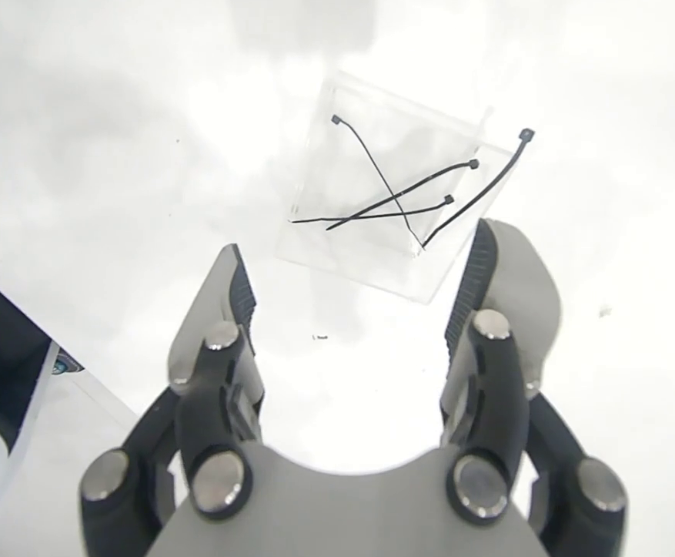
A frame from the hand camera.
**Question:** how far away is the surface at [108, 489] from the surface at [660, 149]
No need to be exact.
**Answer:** about 0.27 m

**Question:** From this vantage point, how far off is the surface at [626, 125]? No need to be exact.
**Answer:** about 0.17 m

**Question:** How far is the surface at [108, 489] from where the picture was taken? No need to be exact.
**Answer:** about 0.07 m

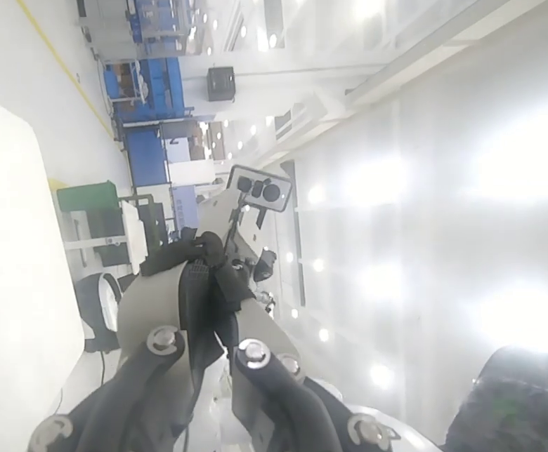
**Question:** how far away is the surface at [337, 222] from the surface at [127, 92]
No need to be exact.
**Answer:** about 4.29 m

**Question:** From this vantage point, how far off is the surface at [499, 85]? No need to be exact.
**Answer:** about 3.04 m

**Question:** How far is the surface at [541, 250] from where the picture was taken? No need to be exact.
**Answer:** about 2.64 m

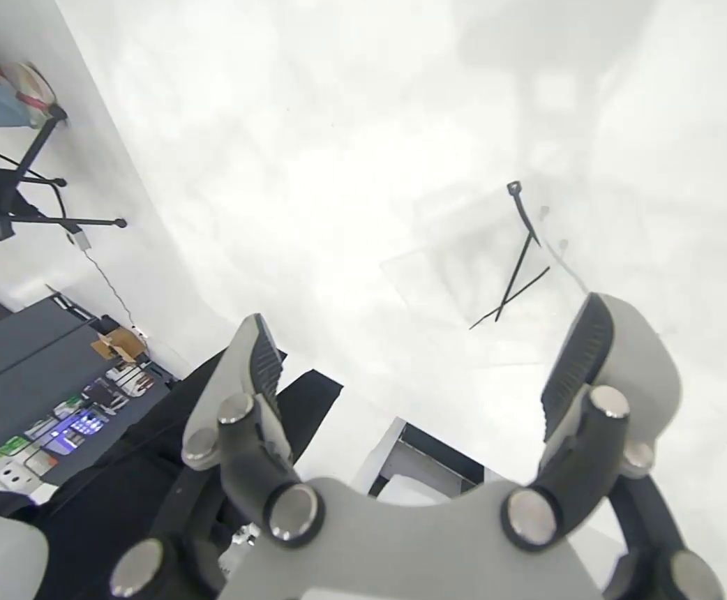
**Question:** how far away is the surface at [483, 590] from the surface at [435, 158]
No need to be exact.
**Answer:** about 0.18 m

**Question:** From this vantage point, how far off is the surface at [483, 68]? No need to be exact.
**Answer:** about 0.13 m

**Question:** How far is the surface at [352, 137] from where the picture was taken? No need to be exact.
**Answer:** about 0.19 m

